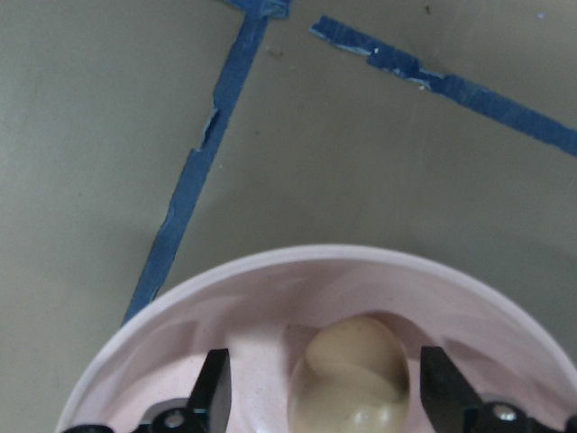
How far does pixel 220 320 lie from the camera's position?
177 mm

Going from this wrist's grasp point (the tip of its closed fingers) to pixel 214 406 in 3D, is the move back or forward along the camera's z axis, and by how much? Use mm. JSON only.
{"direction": "back", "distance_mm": 39}

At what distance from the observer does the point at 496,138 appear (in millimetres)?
169

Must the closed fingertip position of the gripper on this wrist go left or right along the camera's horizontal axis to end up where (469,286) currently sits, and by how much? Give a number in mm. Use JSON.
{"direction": "right", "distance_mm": 61}

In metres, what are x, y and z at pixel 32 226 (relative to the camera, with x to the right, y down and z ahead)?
(-0.107, 0.005, 0.171)

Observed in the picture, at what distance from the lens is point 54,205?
17.0 cm

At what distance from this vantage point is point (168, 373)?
17.9cm

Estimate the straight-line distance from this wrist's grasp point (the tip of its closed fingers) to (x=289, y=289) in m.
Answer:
0.034

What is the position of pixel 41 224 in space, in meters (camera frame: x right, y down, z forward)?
(-0.103, 0.004, 0.171)

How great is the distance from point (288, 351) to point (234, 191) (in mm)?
73

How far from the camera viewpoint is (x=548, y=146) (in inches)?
6.65

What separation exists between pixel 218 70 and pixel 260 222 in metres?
0.063

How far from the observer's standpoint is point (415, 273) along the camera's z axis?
178mm

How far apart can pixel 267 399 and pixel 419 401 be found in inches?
2.56

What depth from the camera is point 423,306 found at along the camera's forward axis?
179 mm

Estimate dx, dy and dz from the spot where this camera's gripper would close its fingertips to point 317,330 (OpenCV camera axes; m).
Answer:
(-0.001, -0.008, 0.021)

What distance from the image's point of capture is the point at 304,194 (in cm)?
17.0

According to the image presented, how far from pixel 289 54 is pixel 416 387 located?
0.149 m

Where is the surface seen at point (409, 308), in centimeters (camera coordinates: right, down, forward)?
(5.0, 4.0, 17.9)

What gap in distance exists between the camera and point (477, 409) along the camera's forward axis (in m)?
0.110

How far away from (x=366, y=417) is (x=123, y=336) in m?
0.104
